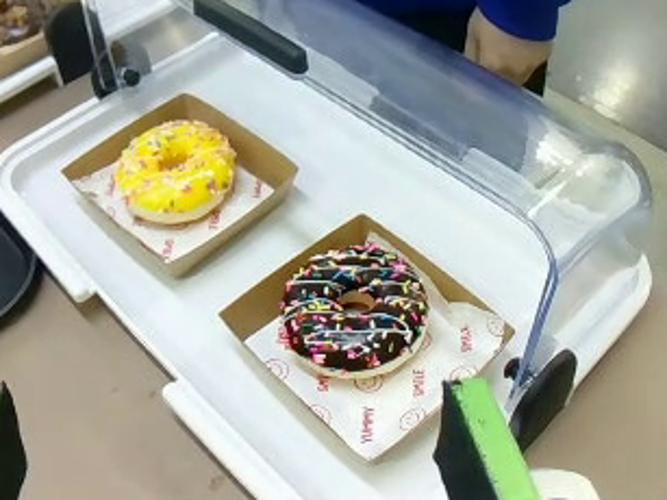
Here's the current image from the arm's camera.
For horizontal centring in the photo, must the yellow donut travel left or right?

Right

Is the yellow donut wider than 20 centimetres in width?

No

